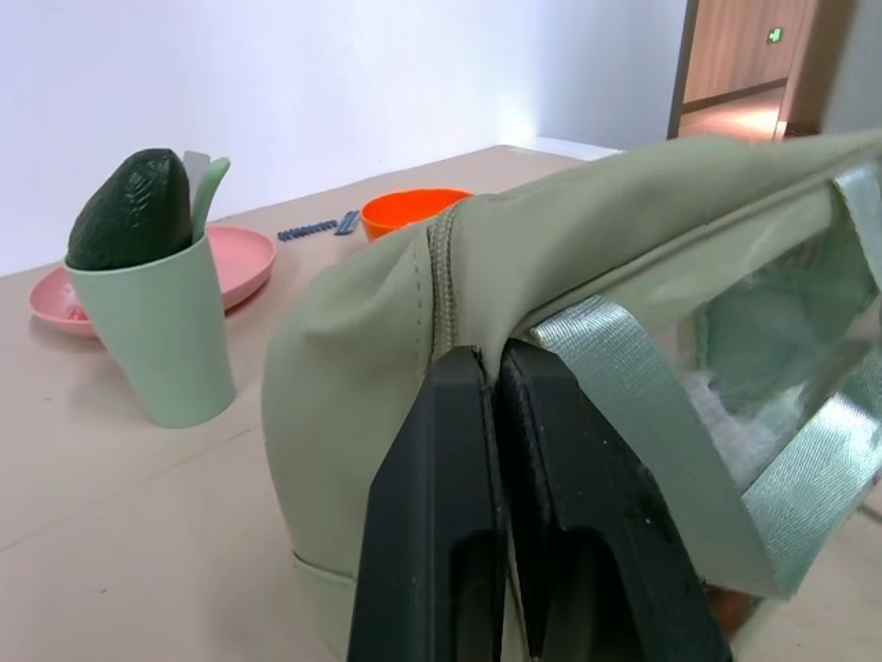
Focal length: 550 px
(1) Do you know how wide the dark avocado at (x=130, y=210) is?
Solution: 5.5 cm
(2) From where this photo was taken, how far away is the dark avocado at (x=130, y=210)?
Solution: 26.4 cm
